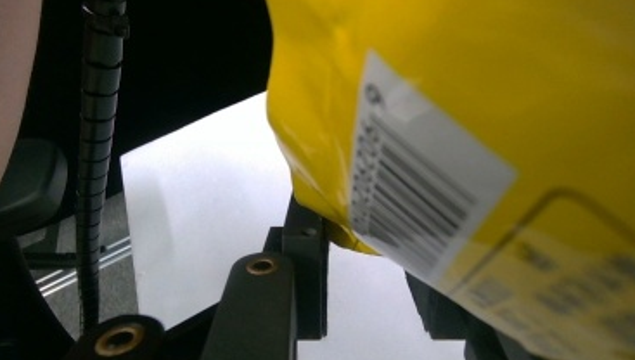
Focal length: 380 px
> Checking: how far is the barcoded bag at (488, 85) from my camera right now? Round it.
4 centimetres.
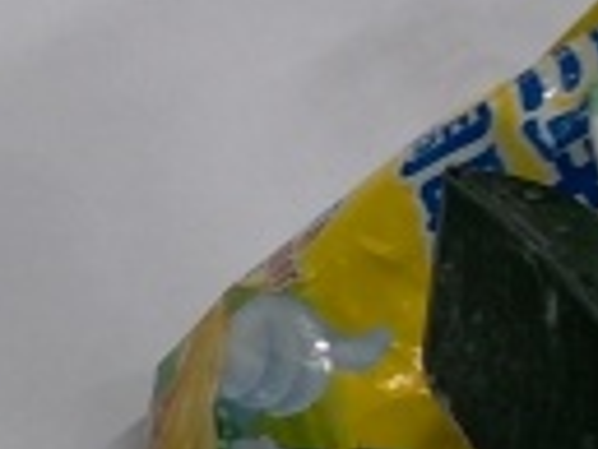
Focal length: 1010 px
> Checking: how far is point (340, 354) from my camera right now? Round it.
20 centimetres.
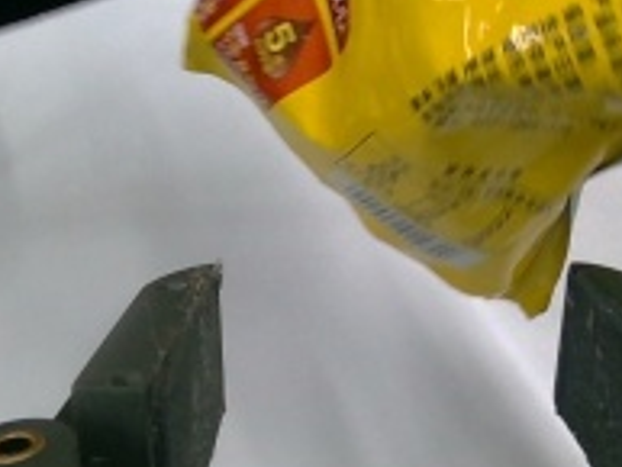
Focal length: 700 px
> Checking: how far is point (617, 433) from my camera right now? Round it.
8 centimetres.
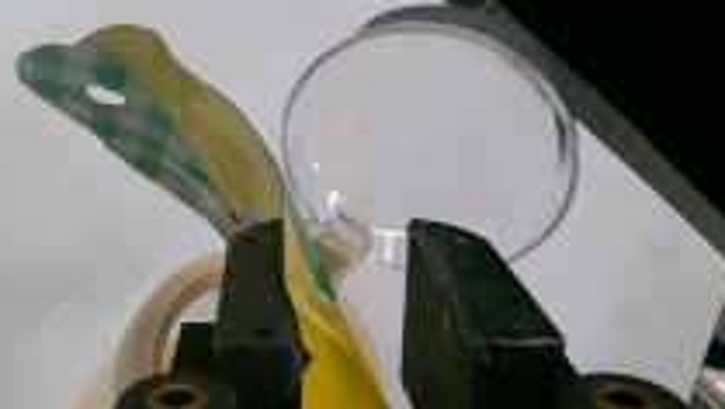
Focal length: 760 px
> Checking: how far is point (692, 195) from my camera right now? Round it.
146 centimetres.
